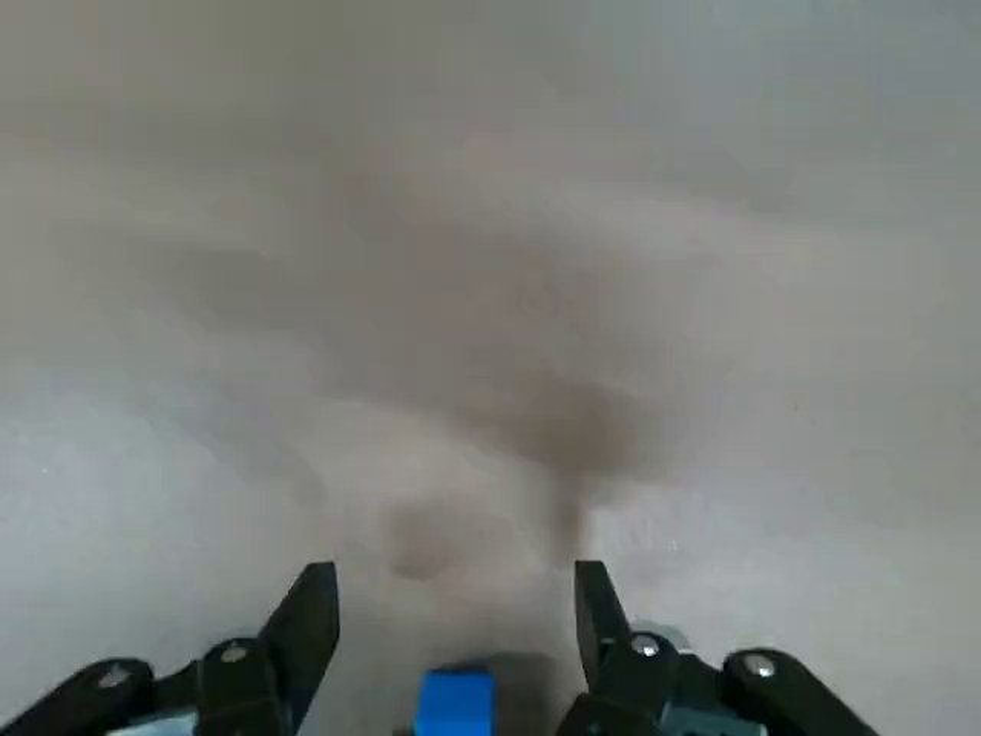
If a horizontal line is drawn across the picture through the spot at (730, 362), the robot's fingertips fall below it.
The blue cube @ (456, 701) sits 0.032 m from the gripper's fingertips.
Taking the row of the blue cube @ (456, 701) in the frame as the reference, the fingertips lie above it.
